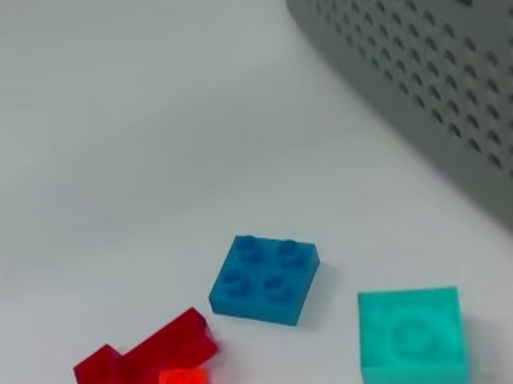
(1) What's the camera's distance to the bin, in m?
Solution: 0.301
(2) What's the camera's distance to the blue block seen at x=264, y=278, in m?
Solution: 0.344
(3) What's the camera's distance to the teal block seen at x=412, y=336, in m?
Solution: 0.310
(4) The blue block seen at x=264, y=278 width, in m?
Solution: 0.032
